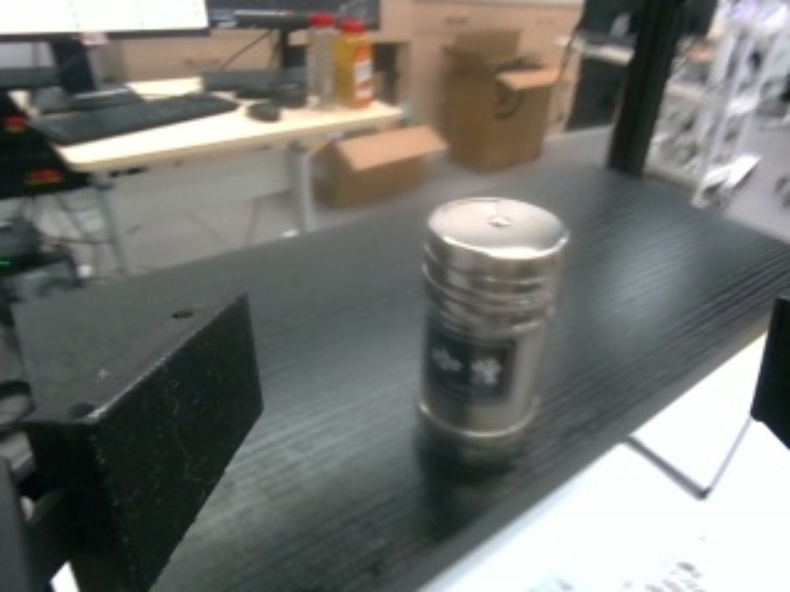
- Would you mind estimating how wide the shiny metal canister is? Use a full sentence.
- The shiny metal canister is approximately 1.4 in in width.
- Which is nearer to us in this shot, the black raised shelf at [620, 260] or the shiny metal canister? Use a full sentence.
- Between the shiny metal canister and the black raised shelf, the nearer to the camera turns out to be the shiny metal canister.
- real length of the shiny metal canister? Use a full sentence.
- The estimated length of the shiny metal canister is 3.4 in.
